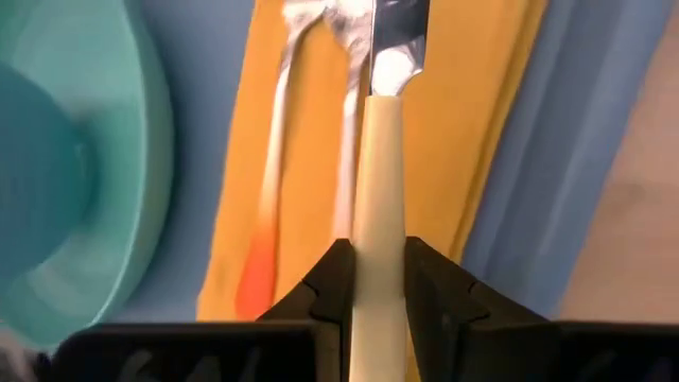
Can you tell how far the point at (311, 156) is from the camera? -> The point at (311, 156) appears at a camera distance of 15.5 centimeters.
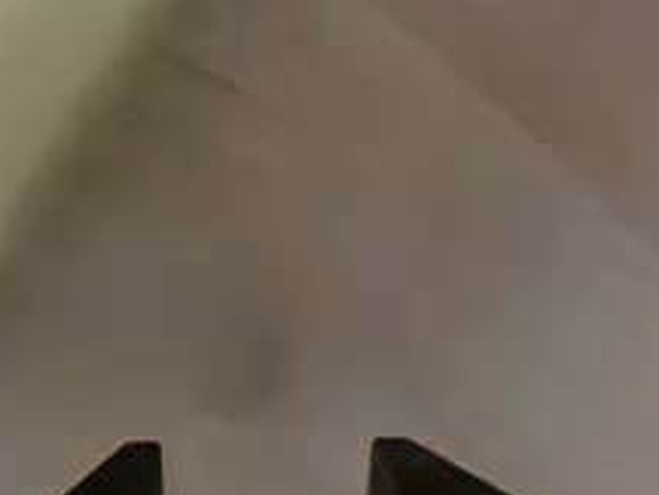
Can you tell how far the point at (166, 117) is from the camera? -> The point at (166, 117) appears at a camera distance of 11.2 centimeters.
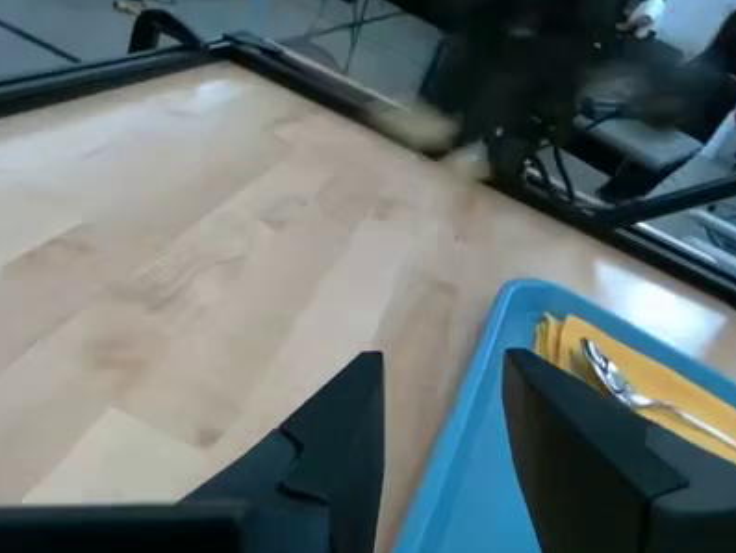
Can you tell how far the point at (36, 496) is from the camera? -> The point at (36, 496) appears at a camera distance of 20.9 centimeters.
